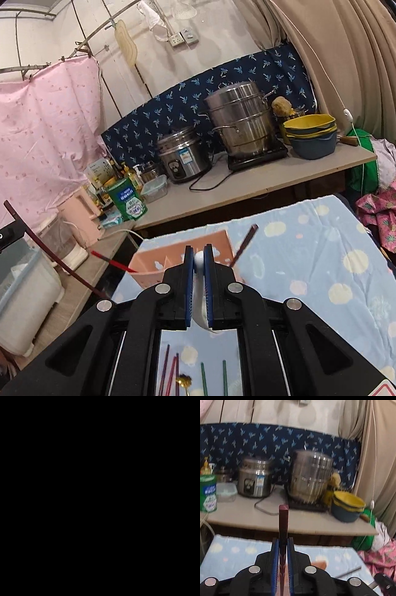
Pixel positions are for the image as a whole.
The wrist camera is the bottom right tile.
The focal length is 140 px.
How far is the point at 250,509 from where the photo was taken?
0.809 meters

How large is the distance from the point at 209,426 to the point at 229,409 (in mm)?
238

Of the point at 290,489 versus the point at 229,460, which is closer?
the point at 290,489

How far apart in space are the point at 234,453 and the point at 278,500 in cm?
54.9

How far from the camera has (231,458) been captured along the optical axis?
1093 millimetres

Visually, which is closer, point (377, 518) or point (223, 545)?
point (223, 545)

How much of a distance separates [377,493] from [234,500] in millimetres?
1261

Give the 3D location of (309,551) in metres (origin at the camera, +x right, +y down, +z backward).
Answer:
(0.056, 0.240, -0.616)

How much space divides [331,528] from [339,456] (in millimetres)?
685

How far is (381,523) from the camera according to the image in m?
1.158

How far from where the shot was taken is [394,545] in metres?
0.948

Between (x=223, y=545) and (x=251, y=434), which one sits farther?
(x=251, y=434)

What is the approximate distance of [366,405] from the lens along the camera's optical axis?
100.1cm

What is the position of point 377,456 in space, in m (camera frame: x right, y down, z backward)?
(0.718, -0.368, -1.102)

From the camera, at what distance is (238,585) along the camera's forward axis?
0.056 m

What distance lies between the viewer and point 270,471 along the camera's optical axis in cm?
95.1

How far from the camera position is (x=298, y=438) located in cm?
110.2
